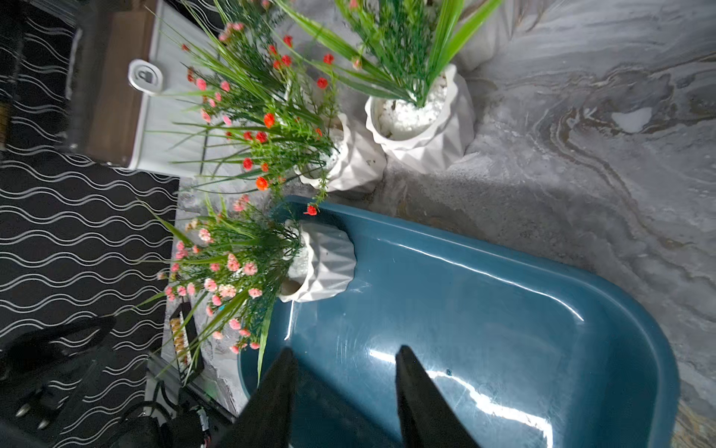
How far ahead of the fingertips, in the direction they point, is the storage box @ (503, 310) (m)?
0.110 m
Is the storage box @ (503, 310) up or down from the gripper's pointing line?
Down
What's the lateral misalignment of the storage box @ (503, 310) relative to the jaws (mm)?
Right 141 mm
